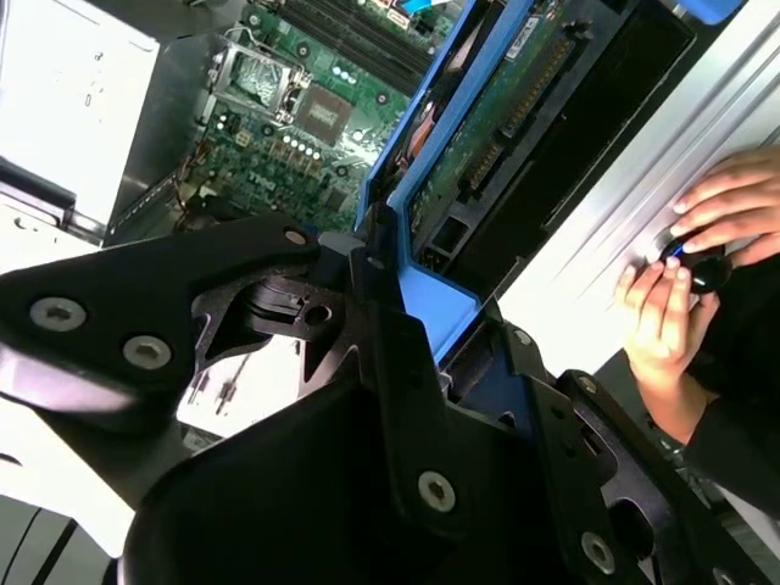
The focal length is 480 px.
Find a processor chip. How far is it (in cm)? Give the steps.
Pixel: (323, 115)
Endpoints: (302, 102), (344, 126)
Size in the image = sqrt((344 - 302)**2 + (126 - 102)**2) = 48 px
Physical size ~ 4.1 cm
Depth = focal length * physical size / size in the image = 480 * 4.1 / 48 = 41.0 cm
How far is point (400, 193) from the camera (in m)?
0.16
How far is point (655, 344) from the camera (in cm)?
50.8
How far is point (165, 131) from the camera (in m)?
0.35
